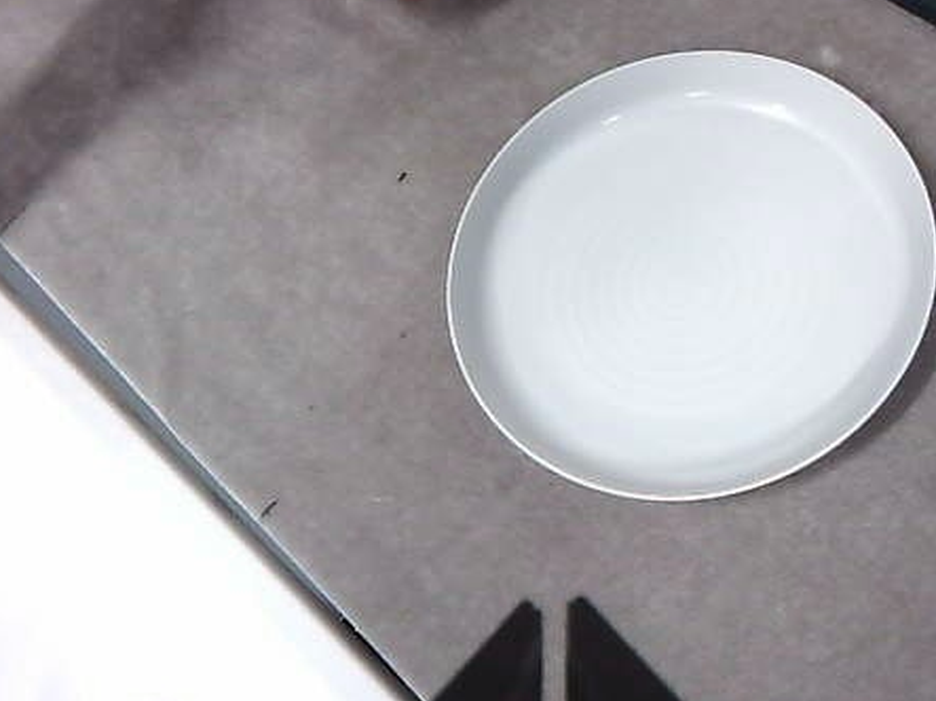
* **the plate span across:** 0.185 m.
